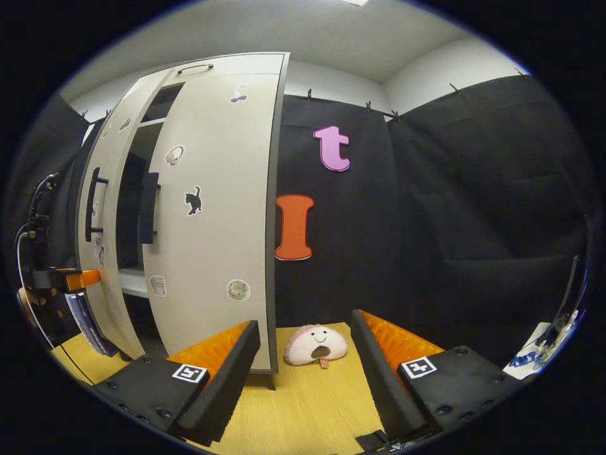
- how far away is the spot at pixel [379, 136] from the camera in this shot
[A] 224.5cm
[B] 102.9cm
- [B]
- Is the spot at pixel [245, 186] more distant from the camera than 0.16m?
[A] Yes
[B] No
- [A]
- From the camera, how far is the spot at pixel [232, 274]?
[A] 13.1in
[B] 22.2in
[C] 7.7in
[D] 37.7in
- [A]
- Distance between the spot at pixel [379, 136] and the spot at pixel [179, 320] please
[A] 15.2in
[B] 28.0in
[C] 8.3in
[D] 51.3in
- [D]
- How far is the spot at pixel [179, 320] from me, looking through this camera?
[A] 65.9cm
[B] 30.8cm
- [B]
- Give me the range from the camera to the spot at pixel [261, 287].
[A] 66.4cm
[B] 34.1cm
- [B]
